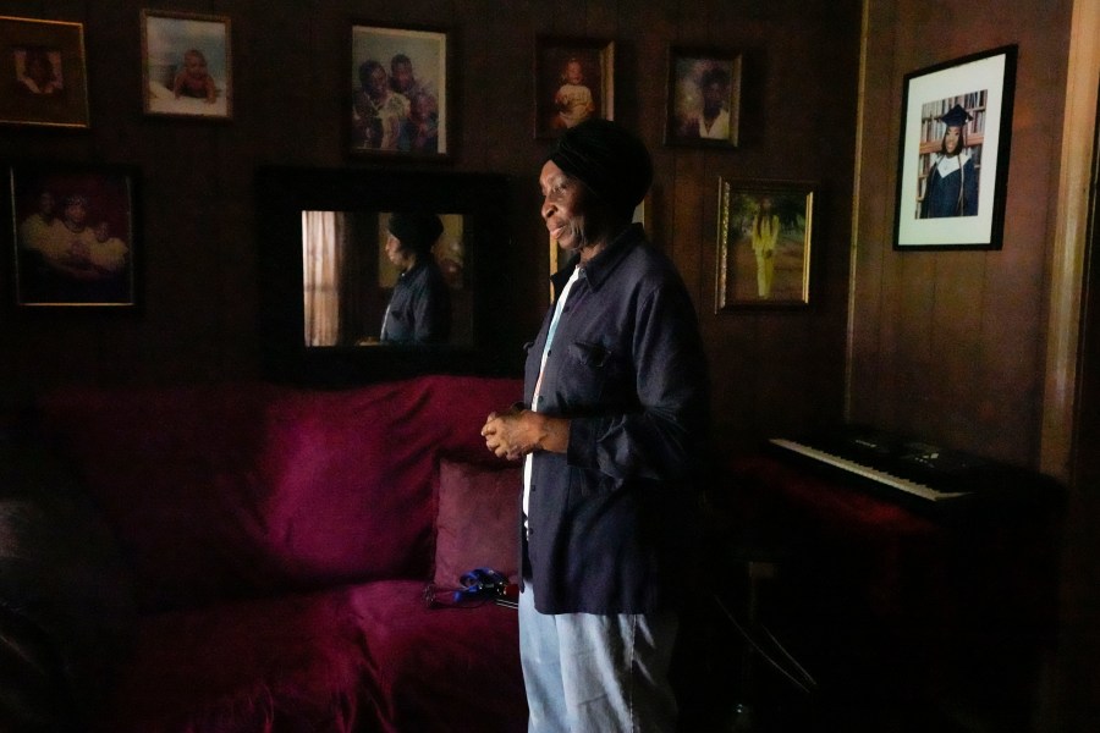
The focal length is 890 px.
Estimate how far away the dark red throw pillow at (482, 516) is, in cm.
224.2
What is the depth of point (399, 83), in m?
2.521
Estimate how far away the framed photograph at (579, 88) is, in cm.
266.8
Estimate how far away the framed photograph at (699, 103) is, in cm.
278.7
